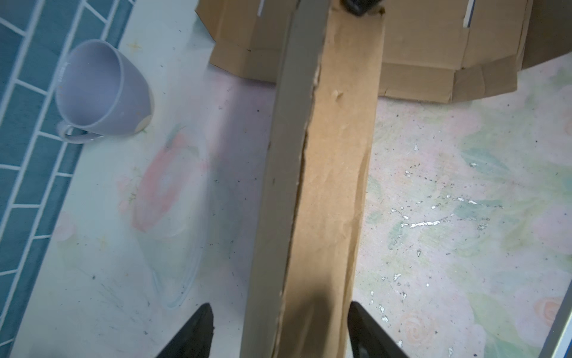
<question>what's the in-plane offset to the box seen at (455,52) from the tool tip's line
Reply in plain English.</question>
<answer>0.221 m right and 0.123 m up to line up with the box seen at (455,52).</answer>
<question>what's the in-plane offset to the grey-blue cup from the tool tip's line
Reply in plain English.</question>
<answer>0.283 m left and 0.075 m up to line up with the grey-blue cup.</answer>
<question>How far ahead of your fingertips is the grey-blue cup, counting only the way the gripper faces? Reply in plain English.</question>
<answer>Roughly 0.308 m ahead of the tips.</answer>
<question>What is the remaining forward travel for the fingers to reach the box seen at (455,52)? Reply in plain English.</question>
<answer>About 0.229 m along the axis.</answer>
